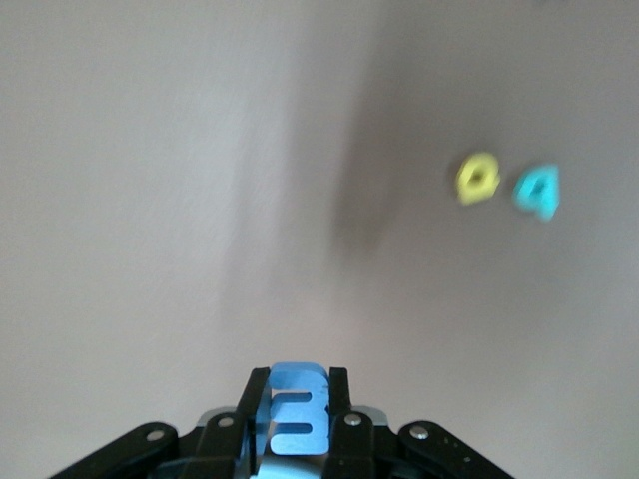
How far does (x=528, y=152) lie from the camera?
263 millimetres

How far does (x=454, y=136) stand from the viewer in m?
0.26

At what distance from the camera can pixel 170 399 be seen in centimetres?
31.3

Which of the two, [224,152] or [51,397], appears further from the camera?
[51,397]

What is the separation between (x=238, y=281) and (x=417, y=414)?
0.19m

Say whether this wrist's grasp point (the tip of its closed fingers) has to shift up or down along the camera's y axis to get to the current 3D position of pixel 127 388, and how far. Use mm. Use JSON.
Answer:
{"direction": "down", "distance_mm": 54}

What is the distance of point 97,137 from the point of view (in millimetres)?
251

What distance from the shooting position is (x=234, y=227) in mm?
271

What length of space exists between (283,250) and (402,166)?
102 mm

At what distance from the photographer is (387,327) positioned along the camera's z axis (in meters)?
0.30

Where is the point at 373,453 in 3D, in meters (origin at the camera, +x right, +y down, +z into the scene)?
(0.013, 0.055, 0.101)

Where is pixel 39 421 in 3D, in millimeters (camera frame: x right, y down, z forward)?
(-233, 146, 315)

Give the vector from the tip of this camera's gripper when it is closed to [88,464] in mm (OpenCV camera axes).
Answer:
(-49, -7, -68)

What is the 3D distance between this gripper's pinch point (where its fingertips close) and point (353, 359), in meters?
0.15

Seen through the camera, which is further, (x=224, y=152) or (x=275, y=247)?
(x=275, y=247)

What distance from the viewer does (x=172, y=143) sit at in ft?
0.83

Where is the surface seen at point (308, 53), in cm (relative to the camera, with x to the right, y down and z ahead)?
(-0.9, -11.9, 24.0)

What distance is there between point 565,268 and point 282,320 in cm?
21.8

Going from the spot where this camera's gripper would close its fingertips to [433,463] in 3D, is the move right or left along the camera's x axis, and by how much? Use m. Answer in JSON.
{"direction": "right", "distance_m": 0.038}

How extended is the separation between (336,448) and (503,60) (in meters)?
0.25

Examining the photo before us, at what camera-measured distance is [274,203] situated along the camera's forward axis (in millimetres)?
267

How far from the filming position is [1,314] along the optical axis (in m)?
0.29

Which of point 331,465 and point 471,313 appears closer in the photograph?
point 331,465

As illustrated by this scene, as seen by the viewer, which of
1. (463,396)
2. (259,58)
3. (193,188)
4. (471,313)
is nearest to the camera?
(259,58)

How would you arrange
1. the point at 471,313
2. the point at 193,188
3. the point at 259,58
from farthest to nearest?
the point at 471,313 → the point at 193,188 → the point at 259,58

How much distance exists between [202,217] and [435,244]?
167mm

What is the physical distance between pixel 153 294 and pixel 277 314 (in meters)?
0.09
